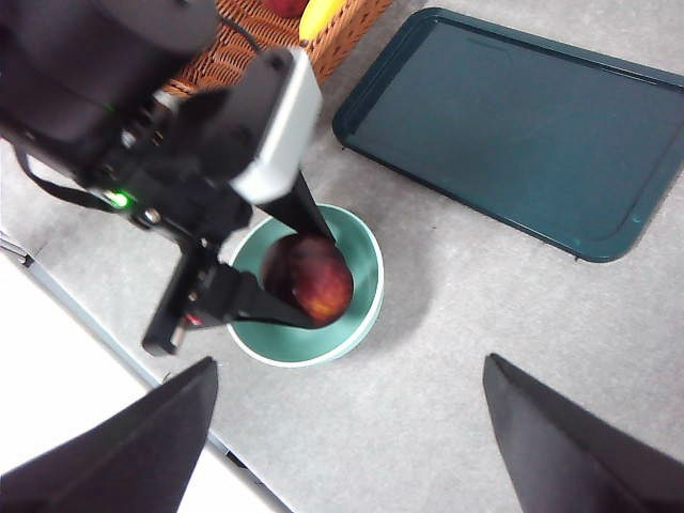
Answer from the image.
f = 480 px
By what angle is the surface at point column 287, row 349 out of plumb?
33 degrees
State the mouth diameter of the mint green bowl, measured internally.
11 cm
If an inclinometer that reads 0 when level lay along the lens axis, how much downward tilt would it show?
61 degrees
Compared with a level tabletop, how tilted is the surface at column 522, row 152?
1 degree
